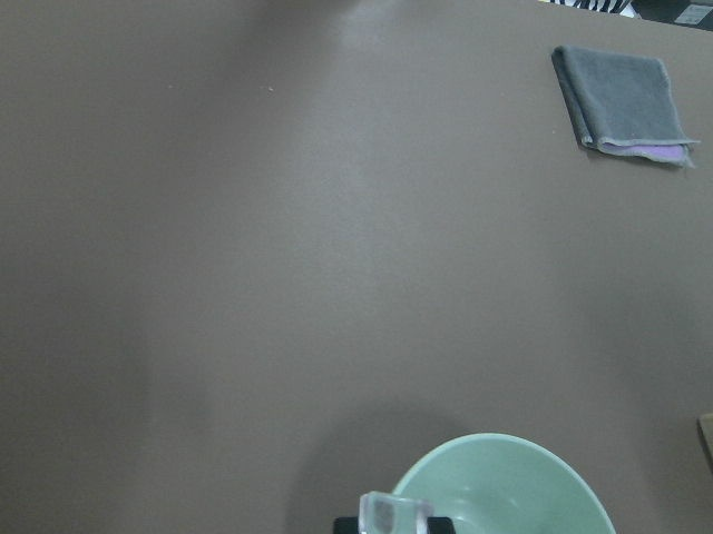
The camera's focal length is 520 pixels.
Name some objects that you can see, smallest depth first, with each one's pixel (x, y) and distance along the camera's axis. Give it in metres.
- light green bowl: [485, 483]; 0.285 m
- folded gray cloth: [618, 104]; 0.488 m

